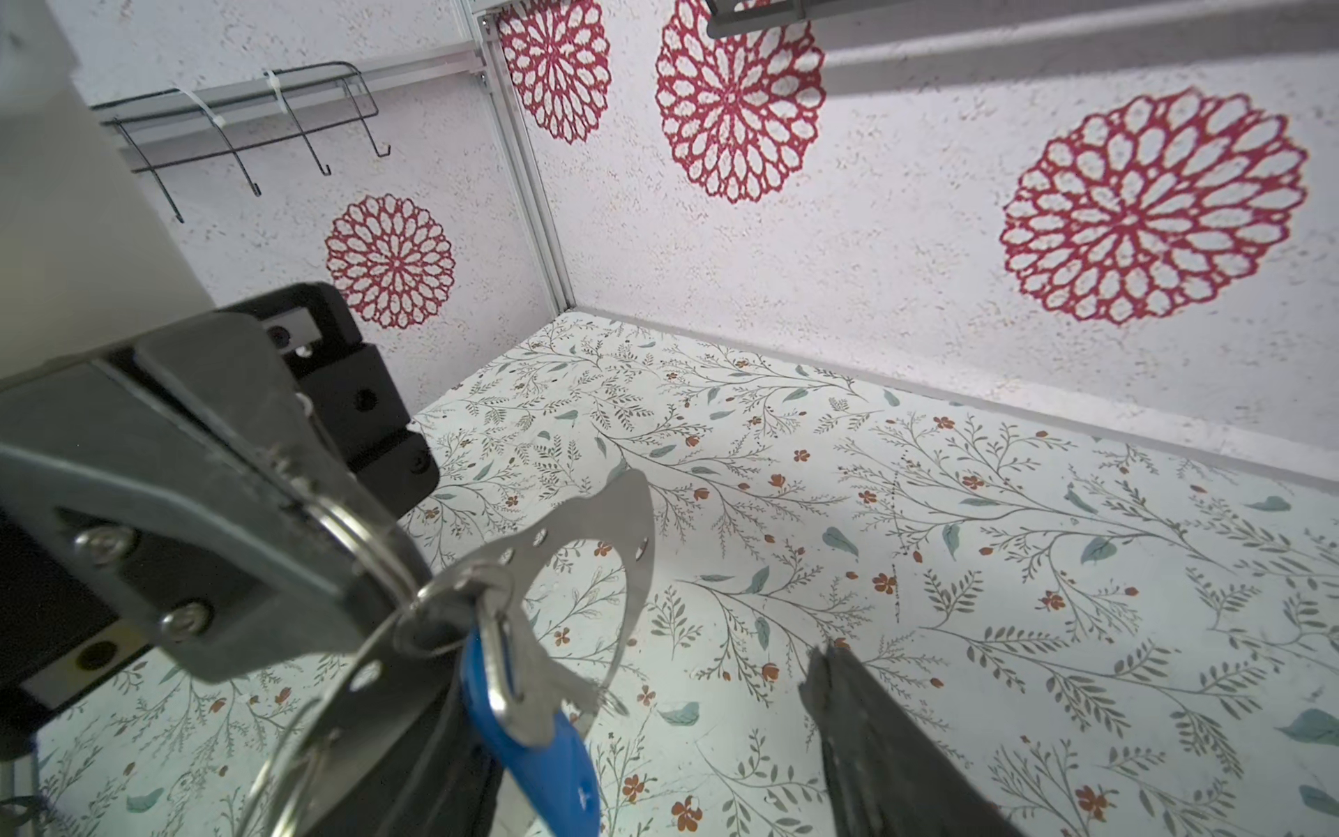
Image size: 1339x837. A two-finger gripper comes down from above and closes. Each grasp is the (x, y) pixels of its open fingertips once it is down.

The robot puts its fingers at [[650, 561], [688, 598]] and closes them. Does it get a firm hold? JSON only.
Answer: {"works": false, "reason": "slips"}

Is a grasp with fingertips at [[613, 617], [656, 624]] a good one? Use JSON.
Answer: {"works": true}

